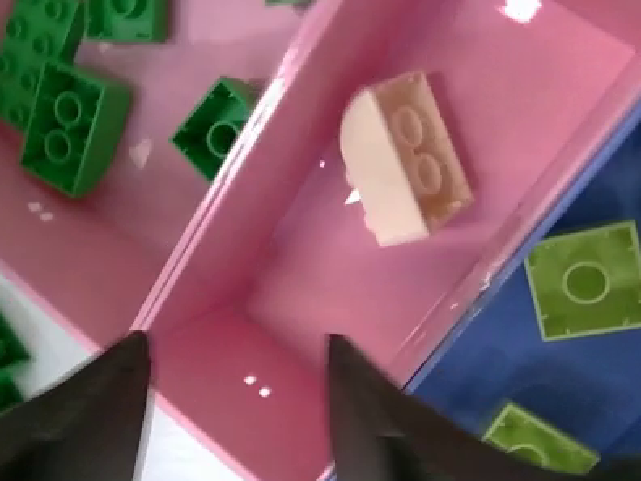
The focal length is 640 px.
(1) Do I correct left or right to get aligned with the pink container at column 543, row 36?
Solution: right
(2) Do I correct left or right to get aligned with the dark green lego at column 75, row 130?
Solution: left
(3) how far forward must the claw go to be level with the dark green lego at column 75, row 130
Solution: approximately 12.7 cm
